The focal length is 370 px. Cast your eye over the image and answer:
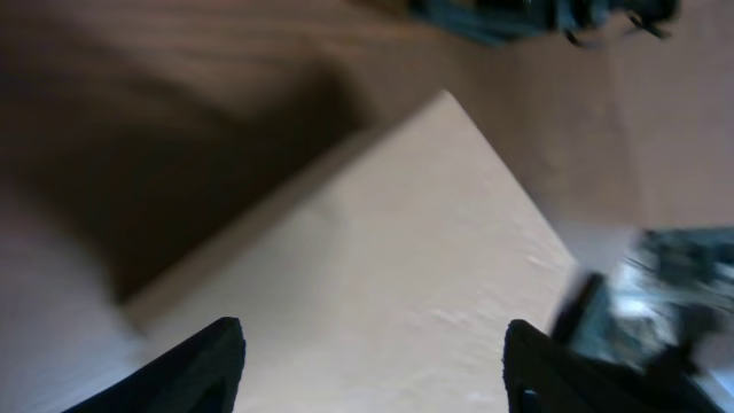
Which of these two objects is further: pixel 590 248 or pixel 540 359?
pixel 590 248

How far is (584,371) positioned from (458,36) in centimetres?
42.1

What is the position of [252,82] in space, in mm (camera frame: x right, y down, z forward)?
(-79, -84, 250)

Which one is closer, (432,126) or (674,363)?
(432,126)

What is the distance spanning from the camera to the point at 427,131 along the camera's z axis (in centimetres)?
20.6

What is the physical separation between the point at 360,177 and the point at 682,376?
1.128ft

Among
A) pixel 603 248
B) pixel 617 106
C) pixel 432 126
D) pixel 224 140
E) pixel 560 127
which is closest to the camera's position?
pixel 432 126

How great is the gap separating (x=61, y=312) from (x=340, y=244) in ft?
0.45

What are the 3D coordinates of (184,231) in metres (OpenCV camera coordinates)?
(-0.107, 0.014, 0.212)

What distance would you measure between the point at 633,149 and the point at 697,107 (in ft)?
0.86

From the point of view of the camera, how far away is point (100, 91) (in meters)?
0.19

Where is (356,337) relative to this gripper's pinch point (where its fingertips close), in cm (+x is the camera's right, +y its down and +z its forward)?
(-0.5, 2.2, 6.5)

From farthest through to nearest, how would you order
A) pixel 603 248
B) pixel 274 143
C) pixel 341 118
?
pixel 603 248
pixel 341 118
pixel 274 143

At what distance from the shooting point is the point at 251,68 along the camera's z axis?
0.25 m

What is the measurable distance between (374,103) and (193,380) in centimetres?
28.2

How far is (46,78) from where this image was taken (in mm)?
179

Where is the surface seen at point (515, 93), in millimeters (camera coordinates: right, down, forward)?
(194, -152, 496)

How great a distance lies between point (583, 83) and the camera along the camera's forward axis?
67.5 cm

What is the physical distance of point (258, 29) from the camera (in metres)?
0.26

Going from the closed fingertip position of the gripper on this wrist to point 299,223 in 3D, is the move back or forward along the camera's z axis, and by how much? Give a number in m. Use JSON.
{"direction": "forward", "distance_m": 0.055}

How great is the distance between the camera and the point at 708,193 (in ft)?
3.13

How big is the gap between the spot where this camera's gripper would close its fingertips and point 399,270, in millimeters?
86

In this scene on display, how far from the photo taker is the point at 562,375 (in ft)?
0.22

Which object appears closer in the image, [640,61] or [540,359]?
[540,359]

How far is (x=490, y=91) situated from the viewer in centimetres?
45.3

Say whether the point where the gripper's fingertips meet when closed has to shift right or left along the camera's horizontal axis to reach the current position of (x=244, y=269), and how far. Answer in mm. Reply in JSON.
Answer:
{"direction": "left", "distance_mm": 45}

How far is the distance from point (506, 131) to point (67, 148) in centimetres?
43.6
